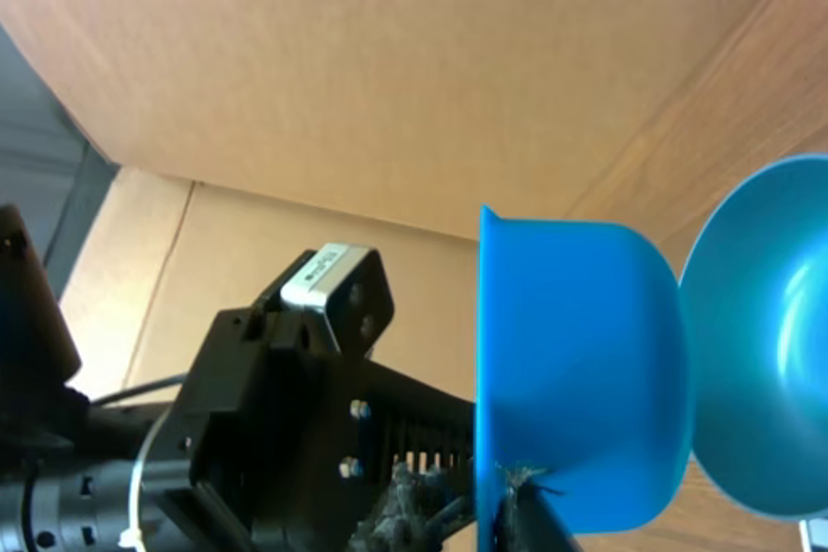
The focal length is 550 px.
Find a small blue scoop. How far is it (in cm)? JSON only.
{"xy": [583, 377], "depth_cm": 10.8}
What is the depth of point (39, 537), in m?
0.156
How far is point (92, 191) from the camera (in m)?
2.588
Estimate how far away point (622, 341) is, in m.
0.110
